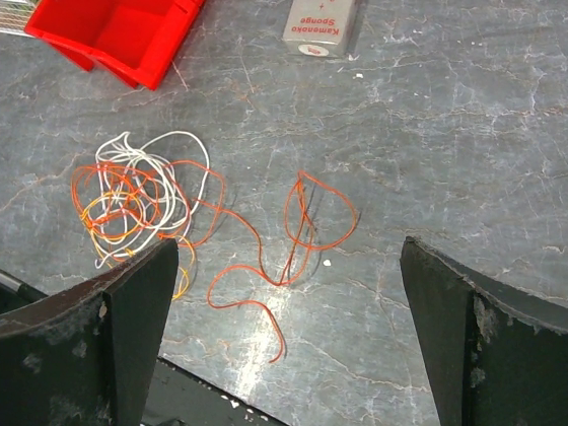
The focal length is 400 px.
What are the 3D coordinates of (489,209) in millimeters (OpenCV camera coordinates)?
(186, -3, 352)

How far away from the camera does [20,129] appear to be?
1.838 feet

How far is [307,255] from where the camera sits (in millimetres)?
393

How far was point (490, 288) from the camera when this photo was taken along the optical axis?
95 millimetres

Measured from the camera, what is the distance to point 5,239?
0.520m

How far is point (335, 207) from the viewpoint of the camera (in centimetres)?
39.6

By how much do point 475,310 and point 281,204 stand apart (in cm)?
32.8

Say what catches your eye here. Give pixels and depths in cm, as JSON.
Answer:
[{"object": "table", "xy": [315, 211], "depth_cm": 40.1}]

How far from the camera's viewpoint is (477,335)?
0.296 feet

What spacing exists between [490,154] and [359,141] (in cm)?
12.4

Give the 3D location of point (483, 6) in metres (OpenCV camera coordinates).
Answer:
(0.207, -0.214, 0.397)

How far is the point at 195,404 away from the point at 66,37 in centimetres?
48.3

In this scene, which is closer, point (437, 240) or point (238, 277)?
point (437, 240)

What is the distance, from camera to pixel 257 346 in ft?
1.273

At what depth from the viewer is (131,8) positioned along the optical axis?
1.794ft

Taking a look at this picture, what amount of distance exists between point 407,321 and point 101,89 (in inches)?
18.69

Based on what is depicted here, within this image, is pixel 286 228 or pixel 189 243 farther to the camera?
pixel 189 243

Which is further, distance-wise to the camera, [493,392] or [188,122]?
[188,122]
